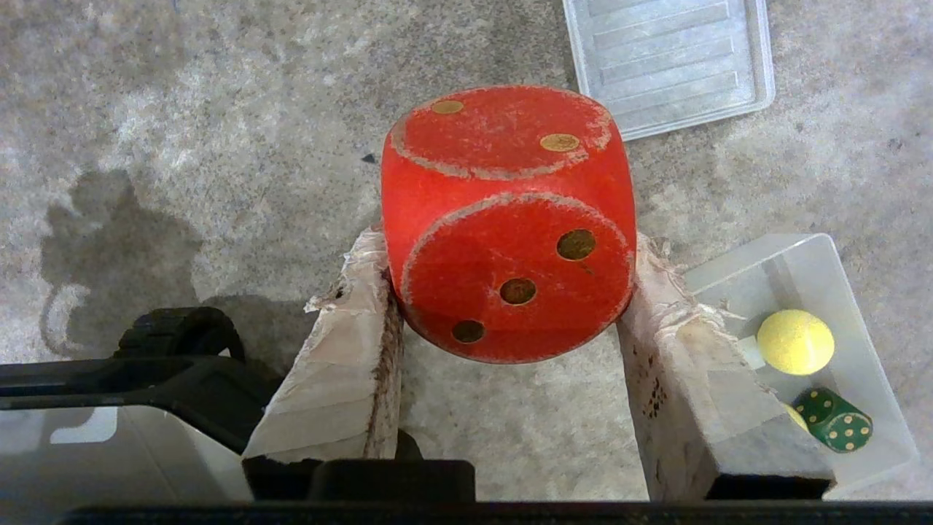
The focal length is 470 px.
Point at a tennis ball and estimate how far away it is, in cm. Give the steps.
Pixel: (794, 341)
Edges: (780, 371), (810, 313)
Span in the image = sqrt((810 - 780)^2 + (371 - 313)^2) = 65 px
Physical span ≈ 6.6 cm
Distance from the camera = focal length * physical span / span in the image = 470 * 6.6 / 65 = 47.7 cm
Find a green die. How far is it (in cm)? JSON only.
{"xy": [834, 418], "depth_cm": 47.2}
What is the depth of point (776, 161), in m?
0.474
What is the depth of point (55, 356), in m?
0.566
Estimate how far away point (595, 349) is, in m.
0.523
